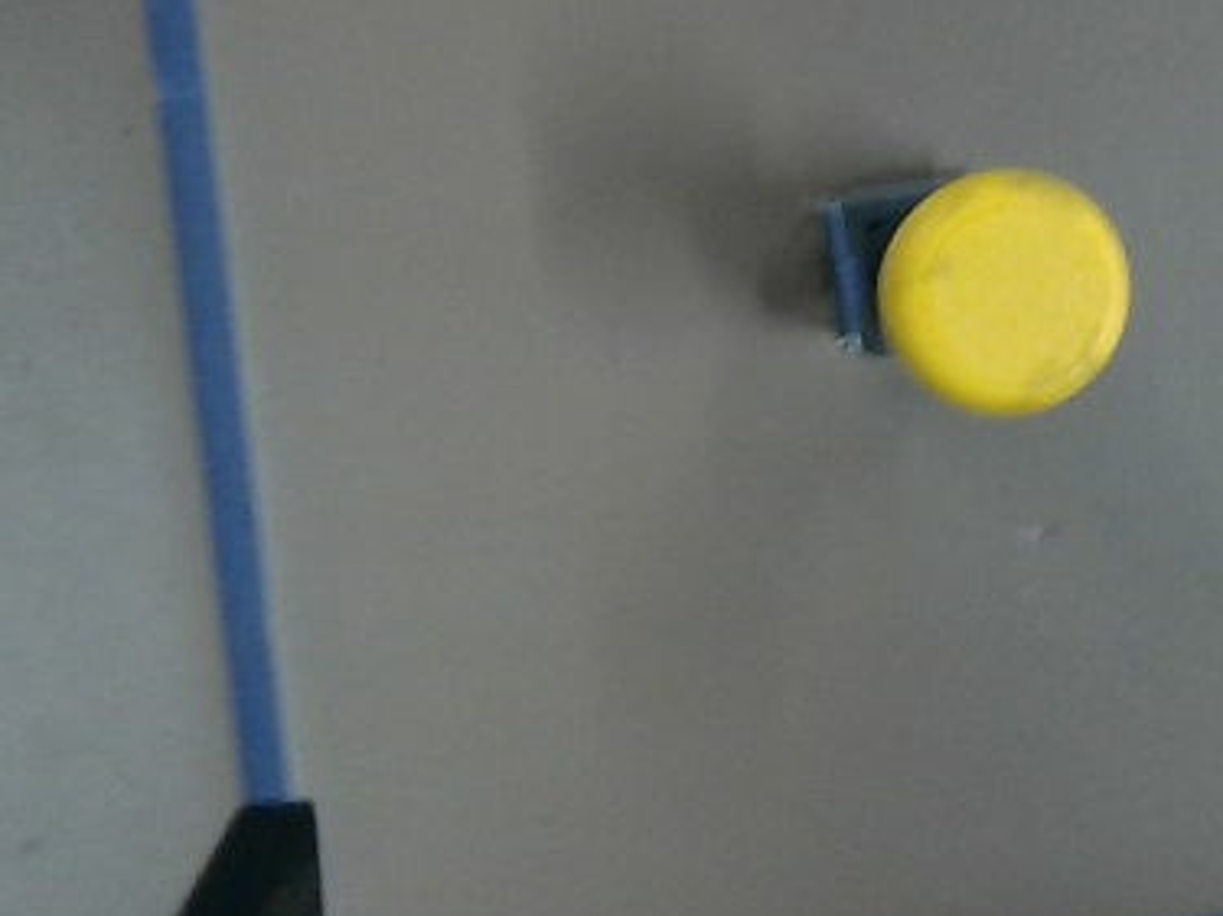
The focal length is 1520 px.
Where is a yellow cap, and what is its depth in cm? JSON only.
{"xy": [1002, 281], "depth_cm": 23.3}
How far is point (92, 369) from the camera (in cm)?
30.4
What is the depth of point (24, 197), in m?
0.300
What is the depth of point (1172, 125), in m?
0.308
